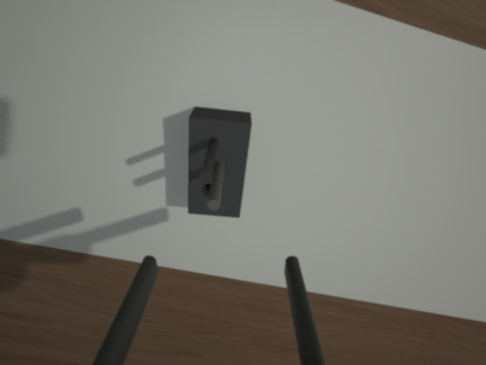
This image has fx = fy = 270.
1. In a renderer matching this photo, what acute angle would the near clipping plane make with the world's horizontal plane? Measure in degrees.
30
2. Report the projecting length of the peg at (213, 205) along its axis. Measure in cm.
4
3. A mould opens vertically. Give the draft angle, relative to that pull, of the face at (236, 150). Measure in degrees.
90
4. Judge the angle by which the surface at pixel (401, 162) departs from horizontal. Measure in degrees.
0
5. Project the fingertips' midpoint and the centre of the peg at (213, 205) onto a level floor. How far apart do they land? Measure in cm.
2
